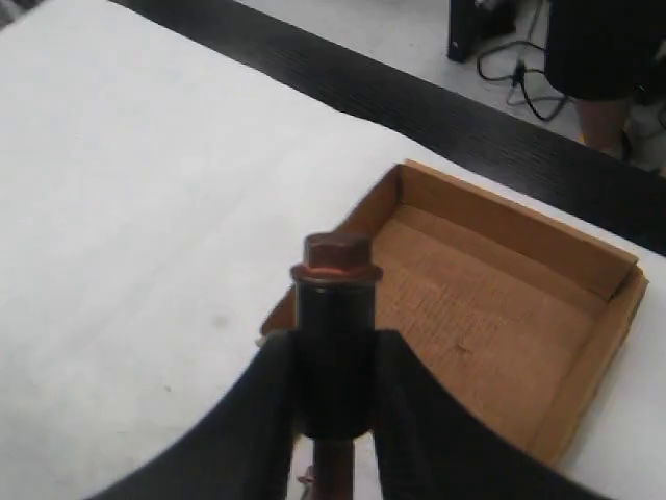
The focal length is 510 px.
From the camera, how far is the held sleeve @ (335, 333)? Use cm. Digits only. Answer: 10.7
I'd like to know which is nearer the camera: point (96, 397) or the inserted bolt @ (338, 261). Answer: inserted bolt @ (338, 261)
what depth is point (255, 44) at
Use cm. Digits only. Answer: 47.6
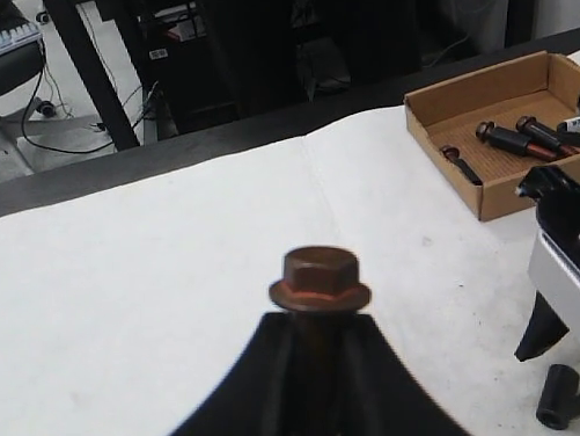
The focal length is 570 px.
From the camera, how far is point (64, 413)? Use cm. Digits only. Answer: 39.6
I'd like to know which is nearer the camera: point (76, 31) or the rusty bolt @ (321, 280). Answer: rusty bolt @ (321, 280)
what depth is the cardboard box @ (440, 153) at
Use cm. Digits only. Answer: 47.6
